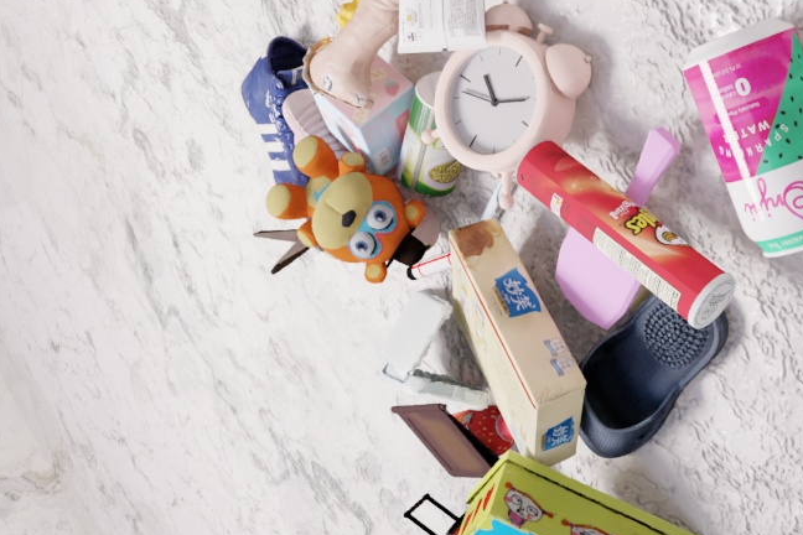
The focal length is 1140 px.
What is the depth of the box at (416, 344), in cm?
125.6
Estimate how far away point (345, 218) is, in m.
1.149
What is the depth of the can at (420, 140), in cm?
117.7
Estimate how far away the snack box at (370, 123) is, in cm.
121.8
